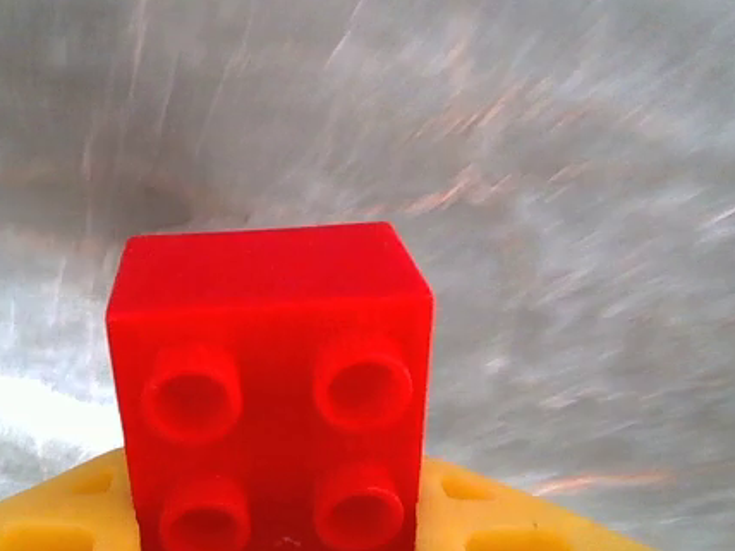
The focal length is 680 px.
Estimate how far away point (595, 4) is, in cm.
16.3
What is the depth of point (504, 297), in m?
0.179
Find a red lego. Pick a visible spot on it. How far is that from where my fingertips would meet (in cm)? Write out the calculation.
Where the fingertips would meet: at (278, 493), depth ≈ 9.4 cm
Red lego: at (272, 349), depth ≈ 6.6 cm
Ahead = object depth − fingertip depth = 6.6 − 9.4 = -2.8 cm
Right of the fingertips ≈ -0.1 cm
Down from the fingertips ≈ -2.4 cm
Straight-line distance = √(ahead² + right² + down²) = √((-2.8)² + (-0.1)² + (-2.4)²) = 3.7 cm
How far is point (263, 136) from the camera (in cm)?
14.7
